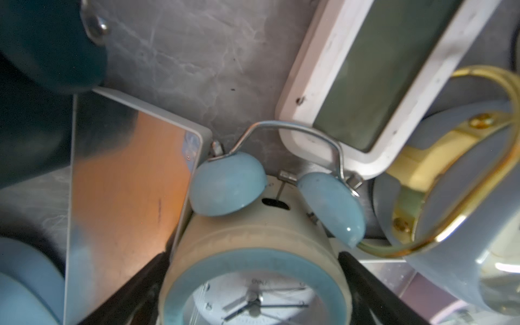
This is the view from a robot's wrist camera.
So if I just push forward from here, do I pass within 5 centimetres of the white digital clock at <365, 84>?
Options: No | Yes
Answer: No
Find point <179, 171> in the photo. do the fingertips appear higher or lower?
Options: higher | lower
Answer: lower
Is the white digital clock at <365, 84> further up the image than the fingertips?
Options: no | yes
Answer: yes
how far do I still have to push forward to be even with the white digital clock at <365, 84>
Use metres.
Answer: 0.014 metres
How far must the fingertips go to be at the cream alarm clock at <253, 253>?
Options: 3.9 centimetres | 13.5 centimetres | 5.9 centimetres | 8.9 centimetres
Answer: 3.9 centimetres
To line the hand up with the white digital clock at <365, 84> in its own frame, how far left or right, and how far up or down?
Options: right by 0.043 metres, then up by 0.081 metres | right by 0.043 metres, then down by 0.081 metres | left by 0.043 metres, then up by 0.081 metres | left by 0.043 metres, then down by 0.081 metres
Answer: right by 0.043 metres, then up by 0.081 metres
